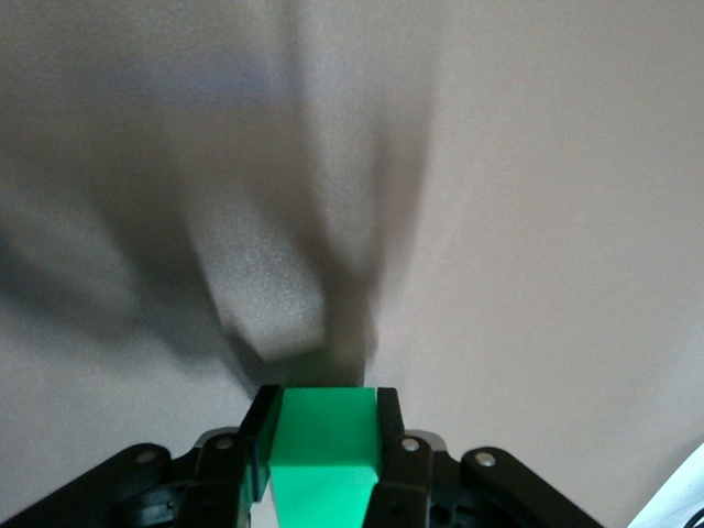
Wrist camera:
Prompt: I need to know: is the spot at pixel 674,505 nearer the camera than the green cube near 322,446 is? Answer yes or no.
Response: no

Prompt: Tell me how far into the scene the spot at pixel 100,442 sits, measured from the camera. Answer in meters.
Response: I'd say 0.148 meters.

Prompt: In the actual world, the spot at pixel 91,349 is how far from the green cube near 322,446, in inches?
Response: I'd say 3.0 inches.

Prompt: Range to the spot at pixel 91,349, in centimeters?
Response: That's 12.3 centimeters.

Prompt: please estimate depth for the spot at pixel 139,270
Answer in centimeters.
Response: About 11.4 centimeters.

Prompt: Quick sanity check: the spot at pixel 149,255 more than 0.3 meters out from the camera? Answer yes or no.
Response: no

